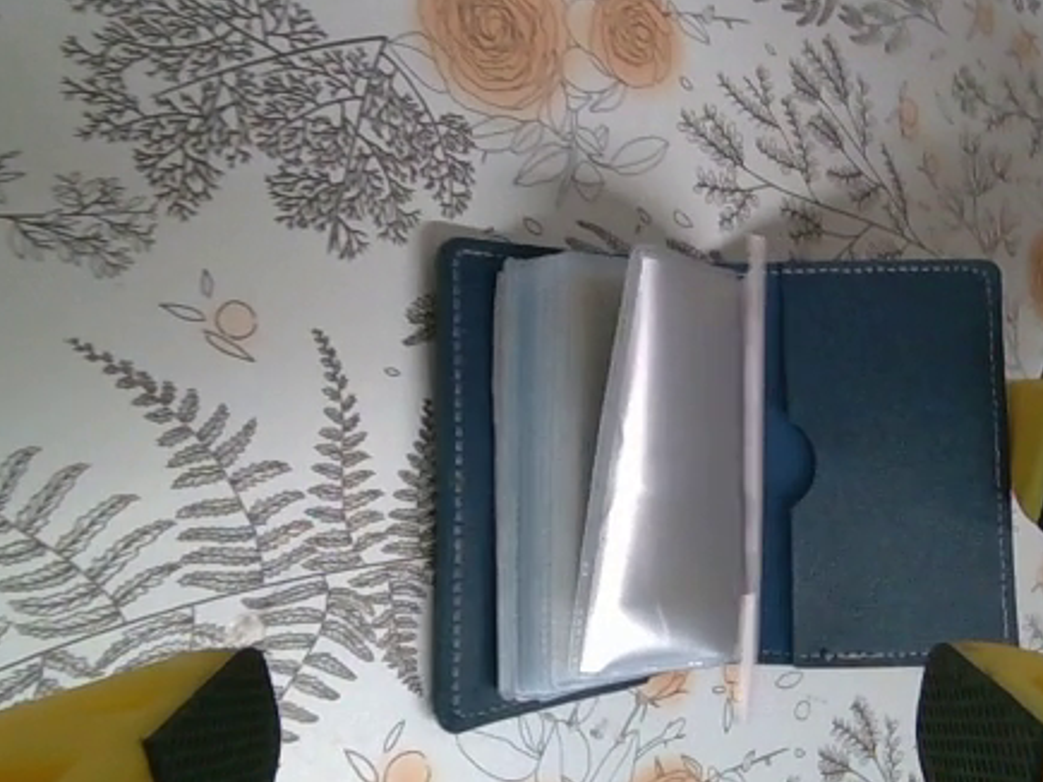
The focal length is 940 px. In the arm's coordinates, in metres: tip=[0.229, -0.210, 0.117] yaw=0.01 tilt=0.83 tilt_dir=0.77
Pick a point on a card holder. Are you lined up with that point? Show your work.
Card holder: at (888, 526)
Going straight down, the gripper lands at: (251, 570)
Offset right in the image ≈ 0.148 m
Offset up in the image ≈ 0.001 m
Image right, in the arm's axes = (cos(yaw), sin(yaw)) = (cos(0.01), sin(0.01)) = (1.000, 0.010)
Image up, in the arm's axes = (-sin(yaw), cos(yaw)) = (-0.010, 1.000)
Move = offset right × image right + offset up × image up = 0.148 × (1.000, 0.010) + 0.001 × (-0.010, 1.000) = (0.148, 0.002) m
New position = tip + move = (0.229, -0.210) + (0.148, 0.002) = (0.377, -0.208) m
Length of the move = √(0.148² + 0.002²) = 0.148 m
Lined up (within 0.02 m)? 0.148 ≥ 0.02, so no
